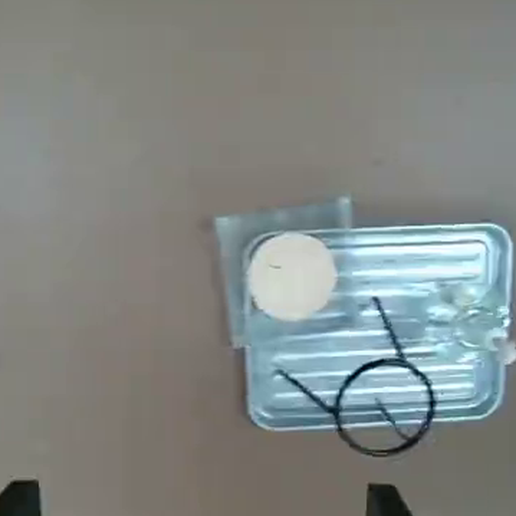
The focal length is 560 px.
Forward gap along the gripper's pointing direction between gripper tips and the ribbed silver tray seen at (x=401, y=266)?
About 15.5in.
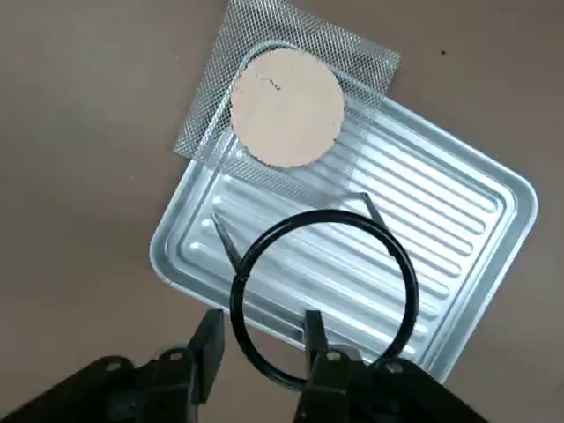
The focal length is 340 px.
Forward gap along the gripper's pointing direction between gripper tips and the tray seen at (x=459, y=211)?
About 5.0in.
